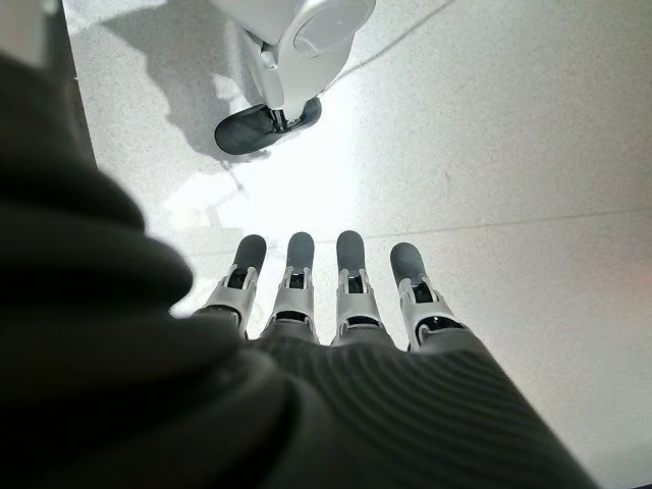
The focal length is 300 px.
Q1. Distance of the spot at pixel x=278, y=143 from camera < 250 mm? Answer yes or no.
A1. no

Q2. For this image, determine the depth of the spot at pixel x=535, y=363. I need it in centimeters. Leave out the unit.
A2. 64.5

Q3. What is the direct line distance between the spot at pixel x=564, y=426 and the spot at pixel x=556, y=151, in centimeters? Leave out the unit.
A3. 64.5

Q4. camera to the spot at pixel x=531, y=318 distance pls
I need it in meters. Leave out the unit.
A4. 0.613

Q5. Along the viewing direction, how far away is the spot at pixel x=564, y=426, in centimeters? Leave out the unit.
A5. 70.3

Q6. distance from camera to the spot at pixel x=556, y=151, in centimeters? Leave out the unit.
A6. 52.0

